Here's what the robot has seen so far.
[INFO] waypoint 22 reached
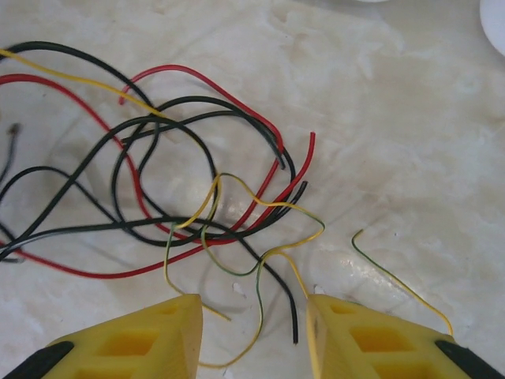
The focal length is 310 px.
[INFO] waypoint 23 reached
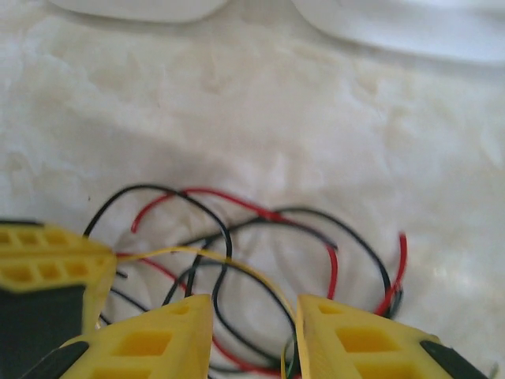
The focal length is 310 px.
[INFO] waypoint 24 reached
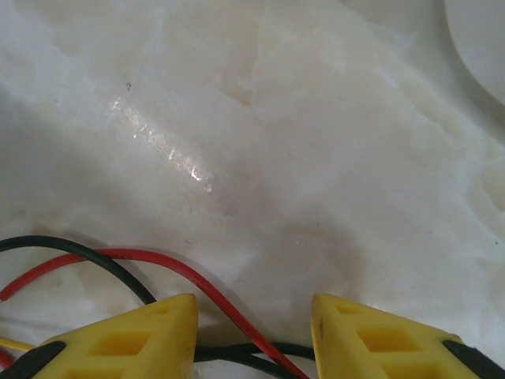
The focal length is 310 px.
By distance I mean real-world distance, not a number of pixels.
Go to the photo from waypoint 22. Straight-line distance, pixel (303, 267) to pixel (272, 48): 15cm.
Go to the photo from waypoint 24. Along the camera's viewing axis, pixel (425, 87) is 10cm out.
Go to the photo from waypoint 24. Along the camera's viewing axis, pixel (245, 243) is 10cm out.
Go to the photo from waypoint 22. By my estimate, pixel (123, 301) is 20cm from the camera.
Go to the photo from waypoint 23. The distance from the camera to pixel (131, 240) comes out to 19cm.
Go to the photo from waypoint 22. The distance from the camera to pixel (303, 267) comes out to 20cm.
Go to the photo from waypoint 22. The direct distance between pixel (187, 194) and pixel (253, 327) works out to 10cm.
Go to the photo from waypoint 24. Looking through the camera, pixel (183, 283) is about 10cm away.
